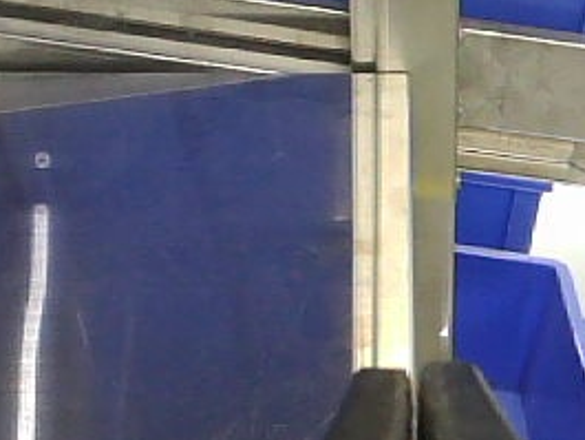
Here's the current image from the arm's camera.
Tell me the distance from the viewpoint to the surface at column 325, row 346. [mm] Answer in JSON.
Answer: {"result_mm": 395}
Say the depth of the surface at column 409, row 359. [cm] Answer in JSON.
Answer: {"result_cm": 38.7}
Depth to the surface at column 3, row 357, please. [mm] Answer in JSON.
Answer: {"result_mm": 395}
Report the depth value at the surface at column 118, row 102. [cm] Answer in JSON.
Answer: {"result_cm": 60.4}
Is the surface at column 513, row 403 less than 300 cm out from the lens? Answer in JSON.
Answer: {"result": true}
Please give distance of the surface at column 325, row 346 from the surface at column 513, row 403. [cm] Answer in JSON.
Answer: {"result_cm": 99.0}
